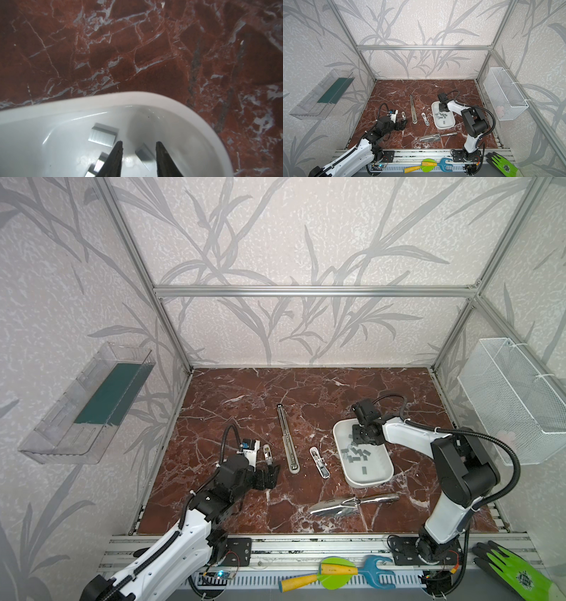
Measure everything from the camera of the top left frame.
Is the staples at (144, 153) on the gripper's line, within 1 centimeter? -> no
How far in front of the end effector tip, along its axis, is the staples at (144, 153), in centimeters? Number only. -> 0.6
